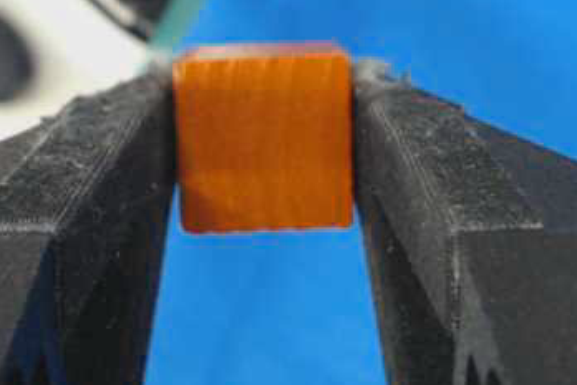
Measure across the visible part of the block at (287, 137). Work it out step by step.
Real span: about 2.5 cm
Opposite edges: (176, 141), (352, 135)
Span in the image = sqrt((352 - 176)^2 + (141 - 135)^2) = 176 px
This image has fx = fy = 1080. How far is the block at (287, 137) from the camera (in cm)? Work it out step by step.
Distance from the camera = focal length * real span / span in the image = 1080 * 2.5 / 176 = 15.3 cm
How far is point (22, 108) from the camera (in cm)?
137.6
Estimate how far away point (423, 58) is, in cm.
41.9
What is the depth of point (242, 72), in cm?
15.3
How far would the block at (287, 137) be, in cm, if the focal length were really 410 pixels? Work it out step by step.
Distance from the camera = focal length * real span / span in the image = 410 * 2.5 / 176 = 5.8 cm
